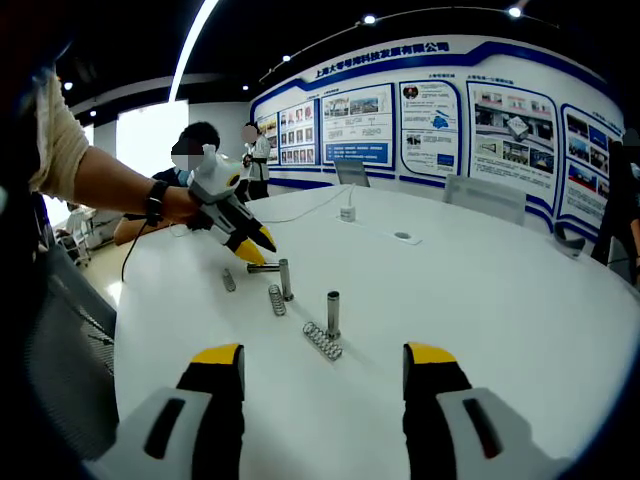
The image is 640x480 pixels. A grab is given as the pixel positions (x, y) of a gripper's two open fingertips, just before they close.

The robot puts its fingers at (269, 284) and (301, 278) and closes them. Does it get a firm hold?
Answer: Yes

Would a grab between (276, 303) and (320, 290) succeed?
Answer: No

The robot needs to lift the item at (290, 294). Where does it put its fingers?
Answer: [[265, 286], [307, 280]]

